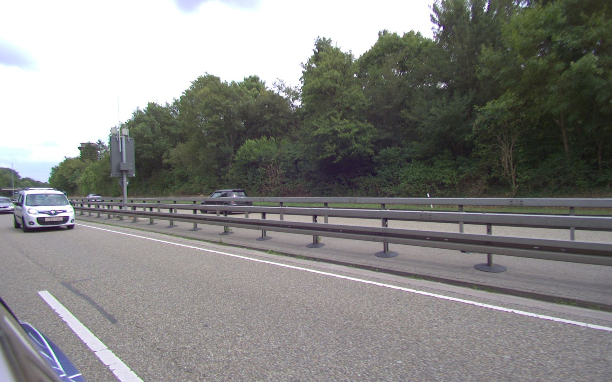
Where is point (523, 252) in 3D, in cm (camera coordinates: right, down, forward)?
(347, 95, 497)

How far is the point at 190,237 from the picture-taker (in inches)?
429

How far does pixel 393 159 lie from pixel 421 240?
1973cm

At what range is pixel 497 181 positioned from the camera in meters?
21.6

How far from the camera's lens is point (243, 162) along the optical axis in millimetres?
36669

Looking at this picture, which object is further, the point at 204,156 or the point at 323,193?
the point at 204,156

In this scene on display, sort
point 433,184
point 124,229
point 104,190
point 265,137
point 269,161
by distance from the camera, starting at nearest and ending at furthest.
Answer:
1. point 124,229
2. point 433,184
3. point 269,161
4. point 265,137
5. point 104,190

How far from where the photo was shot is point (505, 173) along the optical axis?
20.1 metres

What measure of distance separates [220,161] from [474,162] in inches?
1256

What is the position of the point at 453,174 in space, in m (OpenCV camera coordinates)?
(10.40, -1.03, 21.67)

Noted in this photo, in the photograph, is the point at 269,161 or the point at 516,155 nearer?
the point at 516,155

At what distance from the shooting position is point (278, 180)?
3329 centimetres

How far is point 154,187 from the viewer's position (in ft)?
189

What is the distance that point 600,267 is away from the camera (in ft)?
17.2

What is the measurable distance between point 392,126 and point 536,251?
24316 millimetres

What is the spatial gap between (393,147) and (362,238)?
758 inches

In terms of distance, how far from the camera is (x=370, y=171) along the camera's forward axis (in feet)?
94.9

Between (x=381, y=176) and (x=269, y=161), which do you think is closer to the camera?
(x=381, y=176)

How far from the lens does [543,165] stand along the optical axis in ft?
60.9

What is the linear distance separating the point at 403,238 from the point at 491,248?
1531 mm

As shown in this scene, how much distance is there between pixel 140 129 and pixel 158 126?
3133mm

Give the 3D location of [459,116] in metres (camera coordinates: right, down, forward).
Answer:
(10.36, -4.64, 20.80)

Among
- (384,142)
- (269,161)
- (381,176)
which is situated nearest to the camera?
(381,176)
